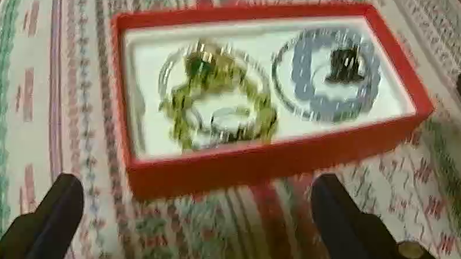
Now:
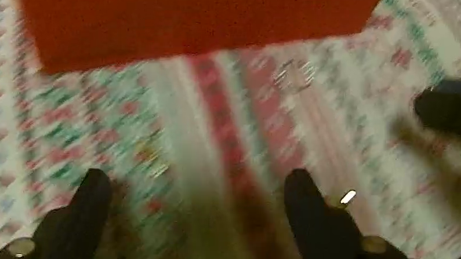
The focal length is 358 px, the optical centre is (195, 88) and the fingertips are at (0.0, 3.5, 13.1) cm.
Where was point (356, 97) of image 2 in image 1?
[382, 211]
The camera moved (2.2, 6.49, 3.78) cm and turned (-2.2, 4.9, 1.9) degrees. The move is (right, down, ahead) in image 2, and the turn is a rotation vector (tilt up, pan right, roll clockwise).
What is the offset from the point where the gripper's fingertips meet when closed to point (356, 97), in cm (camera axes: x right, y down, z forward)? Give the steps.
In image 1: (382, 211)
Lens distortion: too large to triangulate
Depth ≈ 17.3 cm
Right of the camera ≈ 8.4 cm
Down from the camera ≈ 0.4 cm
Offset = (right, down, depth) - fingertips = (8.4, 0.4, 17.3) - (0.0, 3.5, 13.1) = (8.4, -3.1, 4.2) cm
Between the fingers? no
